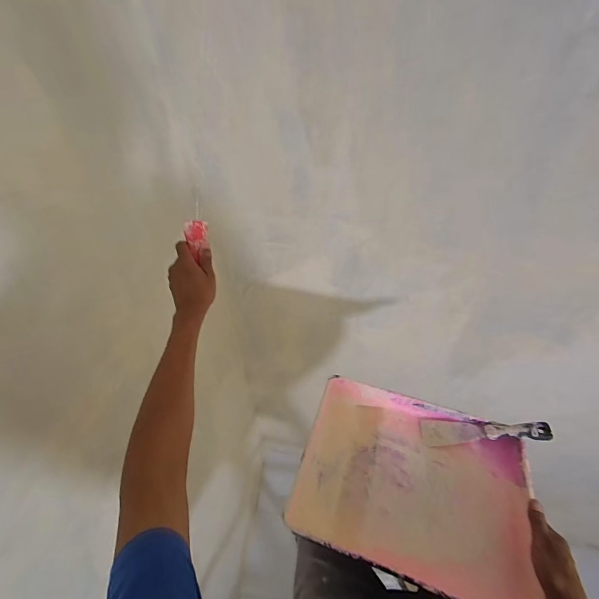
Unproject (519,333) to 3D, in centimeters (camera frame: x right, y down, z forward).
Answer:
(69.3, 10.9, 99.7)

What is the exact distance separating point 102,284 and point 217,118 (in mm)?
475

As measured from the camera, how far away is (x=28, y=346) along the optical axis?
470mm

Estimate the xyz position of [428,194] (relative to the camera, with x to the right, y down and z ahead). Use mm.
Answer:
(314, -256, 767)

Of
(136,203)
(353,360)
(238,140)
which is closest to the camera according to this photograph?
(136,203)

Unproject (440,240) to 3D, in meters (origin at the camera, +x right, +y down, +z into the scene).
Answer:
(0.374, -0.157, 0.838)

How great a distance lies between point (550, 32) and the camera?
0.519 m

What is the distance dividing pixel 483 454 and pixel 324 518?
0.300 m

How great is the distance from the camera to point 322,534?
0.501 meters

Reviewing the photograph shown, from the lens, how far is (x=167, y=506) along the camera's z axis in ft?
1.031

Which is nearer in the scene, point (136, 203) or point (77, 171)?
point (77, 171)

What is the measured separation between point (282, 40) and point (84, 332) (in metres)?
0.666

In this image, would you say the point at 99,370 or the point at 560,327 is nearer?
the point at 99,370

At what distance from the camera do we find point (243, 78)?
0.685 m

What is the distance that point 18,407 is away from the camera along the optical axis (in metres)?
0.460

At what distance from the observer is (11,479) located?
0.456m

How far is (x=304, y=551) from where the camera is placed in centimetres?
51.1

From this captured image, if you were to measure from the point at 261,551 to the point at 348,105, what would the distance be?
7.752ft

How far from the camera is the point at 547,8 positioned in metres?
0.502

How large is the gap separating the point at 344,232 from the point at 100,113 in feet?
1.917

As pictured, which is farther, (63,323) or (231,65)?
(231,65)

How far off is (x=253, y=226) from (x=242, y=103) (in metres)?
0.326

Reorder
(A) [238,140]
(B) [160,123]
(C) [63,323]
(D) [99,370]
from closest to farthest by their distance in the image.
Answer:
(C) [63,323] → (D) [99,370] → (B) [160,123] → (A) [238,140]
